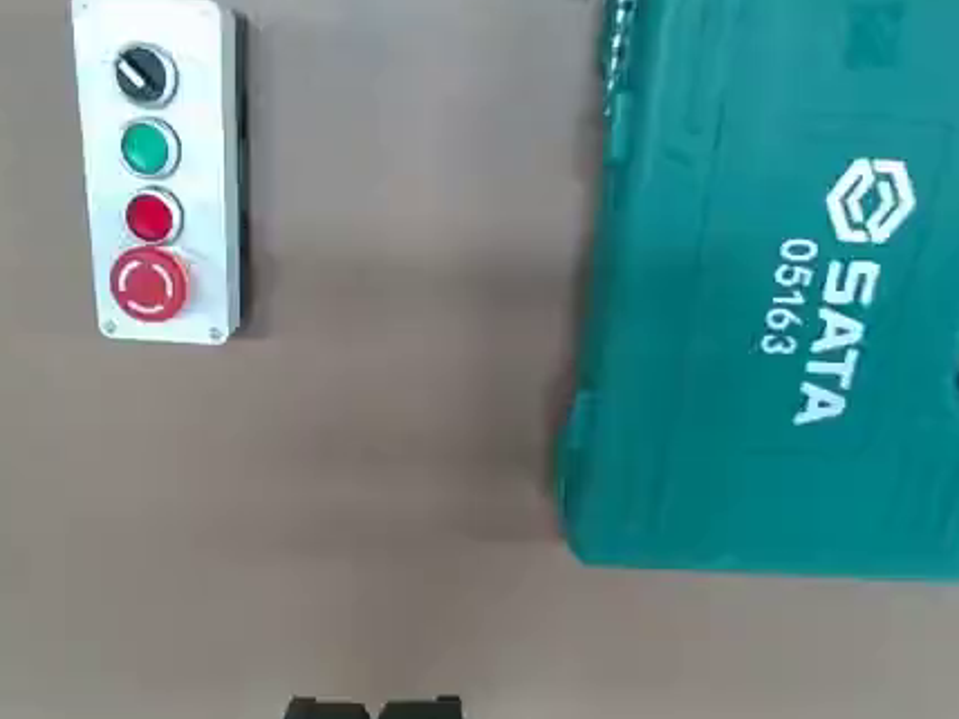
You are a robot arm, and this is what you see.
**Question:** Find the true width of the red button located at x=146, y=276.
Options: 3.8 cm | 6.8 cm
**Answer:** 3.8 cm

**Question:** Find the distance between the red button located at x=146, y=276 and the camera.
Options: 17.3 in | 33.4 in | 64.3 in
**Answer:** 17.3 in

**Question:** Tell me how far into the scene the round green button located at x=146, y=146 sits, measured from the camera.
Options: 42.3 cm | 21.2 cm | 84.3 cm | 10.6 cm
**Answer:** 42.3 cm

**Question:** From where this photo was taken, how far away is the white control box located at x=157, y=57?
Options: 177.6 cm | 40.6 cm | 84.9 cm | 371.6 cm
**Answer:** 40.6 cm

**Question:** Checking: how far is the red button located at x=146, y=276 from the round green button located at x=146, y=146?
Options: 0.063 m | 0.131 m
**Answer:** 0.063 m

